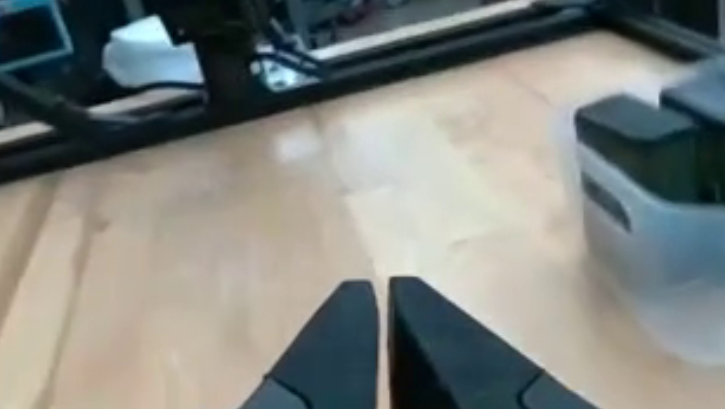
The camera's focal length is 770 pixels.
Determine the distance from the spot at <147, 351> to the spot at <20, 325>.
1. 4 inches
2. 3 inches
1.
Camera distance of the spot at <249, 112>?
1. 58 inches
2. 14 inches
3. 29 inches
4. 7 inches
3.
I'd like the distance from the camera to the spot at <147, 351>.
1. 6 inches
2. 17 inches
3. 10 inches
2.
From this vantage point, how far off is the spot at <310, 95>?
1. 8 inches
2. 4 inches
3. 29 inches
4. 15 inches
3.
